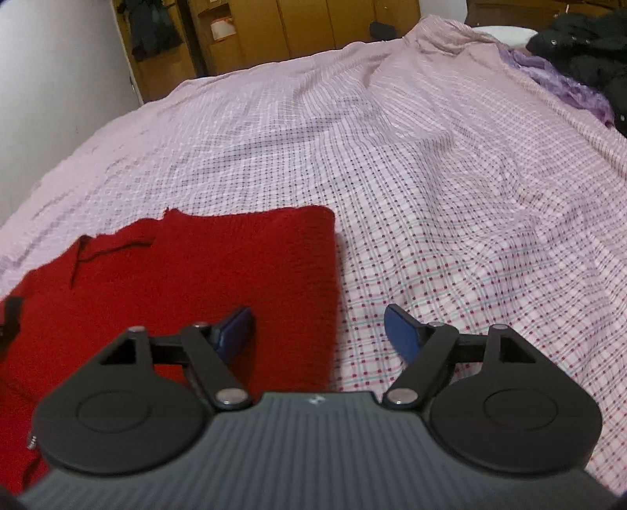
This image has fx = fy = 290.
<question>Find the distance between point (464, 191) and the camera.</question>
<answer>~21.6 cm.</answer>
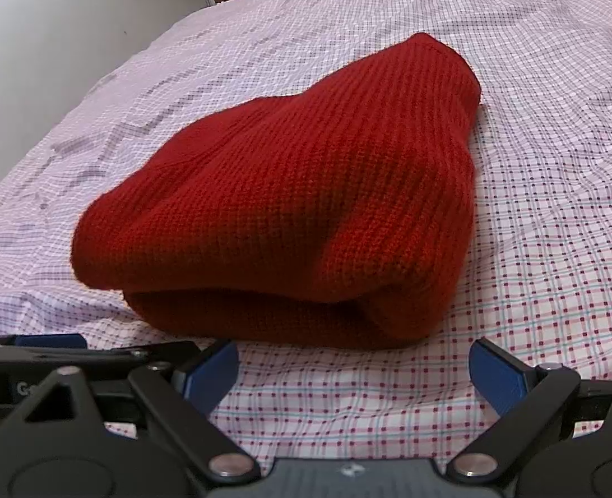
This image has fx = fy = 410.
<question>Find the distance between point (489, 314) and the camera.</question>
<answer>~17.7 cm.</answer>
